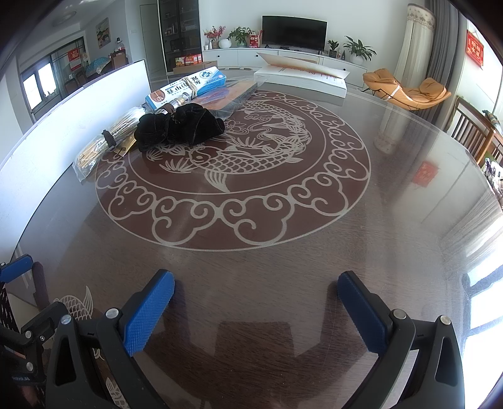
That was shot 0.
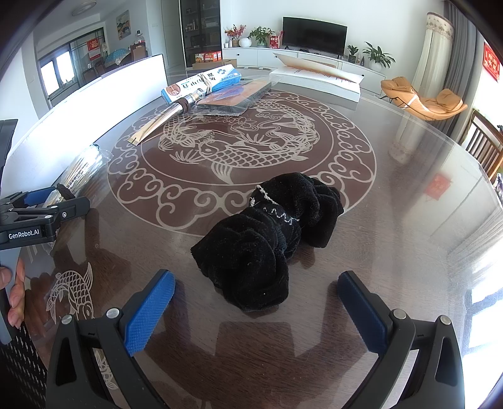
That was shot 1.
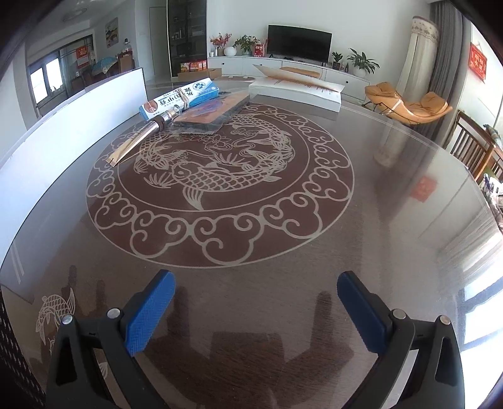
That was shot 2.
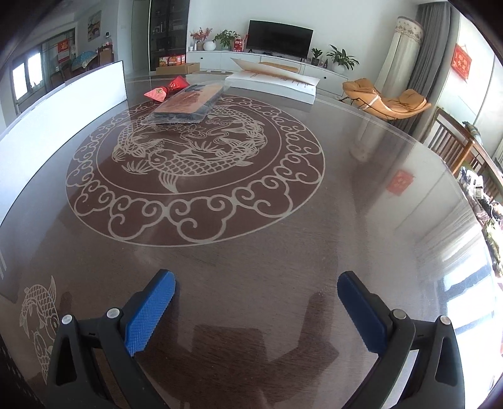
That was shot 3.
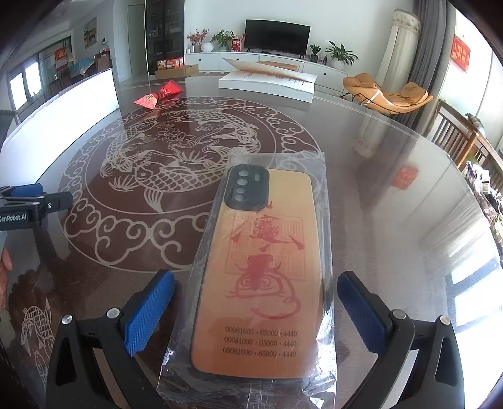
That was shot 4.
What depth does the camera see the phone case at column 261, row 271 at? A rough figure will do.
The camera is 10cm from the phone case at column 261, row 271.
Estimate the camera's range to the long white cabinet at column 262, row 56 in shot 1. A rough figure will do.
It's roughly 209cm from the lens.
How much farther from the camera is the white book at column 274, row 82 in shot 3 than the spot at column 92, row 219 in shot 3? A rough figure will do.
22cm farther.
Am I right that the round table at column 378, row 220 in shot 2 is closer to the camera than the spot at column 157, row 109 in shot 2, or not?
yes
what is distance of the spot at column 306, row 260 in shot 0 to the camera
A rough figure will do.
12cm from the camera.
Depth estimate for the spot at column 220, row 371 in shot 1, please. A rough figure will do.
Roughly 8cm.
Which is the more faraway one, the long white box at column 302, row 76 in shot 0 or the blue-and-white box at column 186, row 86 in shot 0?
The more distant is the long white box.
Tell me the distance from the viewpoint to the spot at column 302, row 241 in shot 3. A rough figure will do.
Close to 14cm.
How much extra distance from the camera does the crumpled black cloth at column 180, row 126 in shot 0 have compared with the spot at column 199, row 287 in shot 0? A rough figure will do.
Roughly 7cm farther from the camera.
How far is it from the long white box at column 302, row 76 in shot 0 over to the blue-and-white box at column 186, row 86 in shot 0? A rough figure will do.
Around 24cm.
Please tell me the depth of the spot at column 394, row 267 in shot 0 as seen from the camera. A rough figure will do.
Roughly 11cm from the viewpoint.
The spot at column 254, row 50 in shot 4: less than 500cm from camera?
yes
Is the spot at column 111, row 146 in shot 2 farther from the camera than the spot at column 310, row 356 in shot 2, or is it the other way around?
The spot at column 111, row 146 in shot 2 is farther.
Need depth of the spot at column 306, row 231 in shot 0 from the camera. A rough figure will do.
Around 13cm.
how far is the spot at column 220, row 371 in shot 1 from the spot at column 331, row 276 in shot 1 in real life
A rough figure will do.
The distance is about 9cm.
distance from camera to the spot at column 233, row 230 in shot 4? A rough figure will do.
It's 12cm away.
